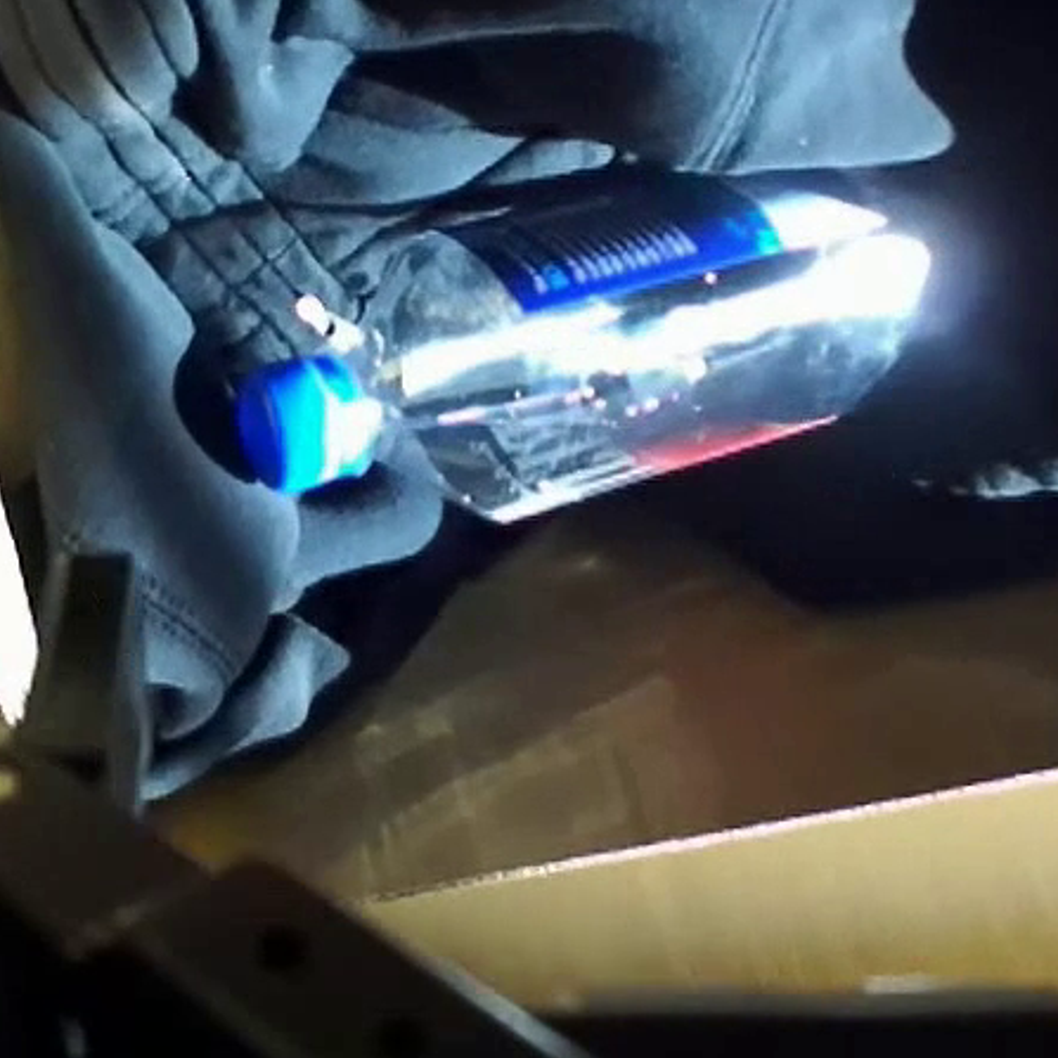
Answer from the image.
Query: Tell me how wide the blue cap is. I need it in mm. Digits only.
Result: 34
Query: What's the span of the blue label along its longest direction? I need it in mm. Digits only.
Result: 67
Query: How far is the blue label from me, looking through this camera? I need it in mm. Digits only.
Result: 423
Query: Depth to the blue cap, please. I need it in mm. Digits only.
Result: 407
